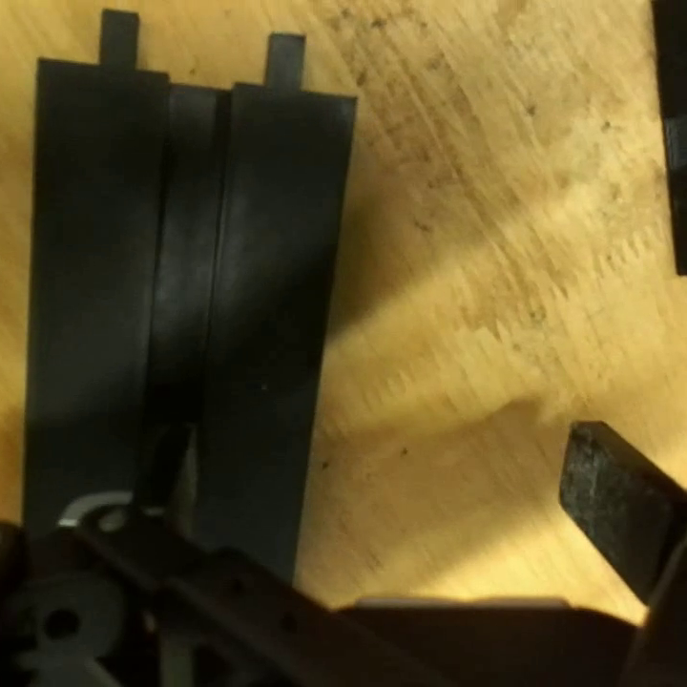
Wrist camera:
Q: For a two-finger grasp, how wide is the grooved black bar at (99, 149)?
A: 26 mm
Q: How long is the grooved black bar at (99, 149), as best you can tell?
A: 94 mm
